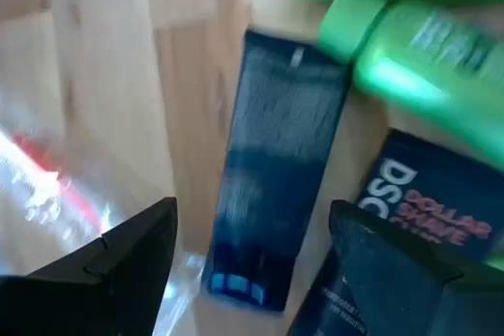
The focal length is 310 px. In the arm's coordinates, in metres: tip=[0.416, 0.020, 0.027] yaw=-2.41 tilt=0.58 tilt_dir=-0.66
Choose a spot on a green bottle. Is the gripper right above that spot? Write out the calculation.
Green bottle: pixel (438, 54)
Where the gripper would land: (255, 219)
Gap right in the image ≈ 0.056 m
Gap up in the image ≈ 0.047 m
Image right, in the arm's axes = (cos(yaw), sin(yaw)) = (cos(-2.41), sin(-2.41)) = (-0.744, -0.668)
Image up, in the arm's axes = (-sin(yaw), cos(yaw)) = (0.668, -0.744)
Move = gap right × image right + gap up × image up = 0.056 × (-0.744, -0.668) + 0.047 × (0.668, -0.744) = (-0.010, -0.072) m
Target = tip + move = (0.416, 0.020) + (-0.010, -0.072) = (0.406, -0.052) m
Length of the move = √((-0.010)² + (-0.072)²) = 0.073 m
Lined up (within 0.02 m)? 0.073 ≥ 0.02, so no
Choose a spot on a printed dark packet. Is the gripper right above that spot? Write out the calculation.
Printed dark packet: pixel (418, 220)
Where the gripper would land: (255, 219)
Gap right in the image ≈ 0.052 m
Gap up in the image ≈ -0.001 m
Image right, in the arm's axes = (cos(yaw), sin(yaw)) = (cos(-2.41), sin(-2.41)) = (-0.744, -0.668)
Image up, in the arm's axes = (-sin(yaw), cos(yaw)) = (0.668, -0.744)
Move = gap right × image right + gap up × image up = 0.052 × (-0.744, -0.668) + (-0.001) × (0.668, -0.744) = (-0.039, -0.034) m
Target = tip + move = (0.416, 0.020) + (-0.039, -0.034) = (0.377, -0.014) m
Length of the move = √((-0.039)² + (-0.034)²) = 0.052 m
Lined up (within 0.02 m)? 0.052 ≥ 0.02, so no
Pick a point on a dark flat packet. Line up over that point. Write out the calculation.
Dark flat packet: pixel (273, 153)
Where the gripper would land: (255, 219)
Gap right in the image ≈ 0.006 m
Gap up in the image ≈ 0.020 m
Image right, in the arm's axes = (cos(yaw), sin(yaw)) = (cos(-2.41), sin(-2.41)) = (-0.744, -0.668)
Image up, in the arm's axes = (-sin(yaw), cos(yaw)) = (0.668, -0.744)
Move = gap right × image right + gap up × image up = 0.006 × (-0.744, -0.668) + 0.020 × (0.668, -0.744) = (0.009, -0.019) m
Target = tip + move = (0.416, 0.020) + (0.009, -0.019) = (0.425, 0.001) m
Length of the move = √(0.009² + (-0.019)²) = 0.021 m
Lined up before moving (within 0.02 m)? 0.021 ≥ 0.02, so no
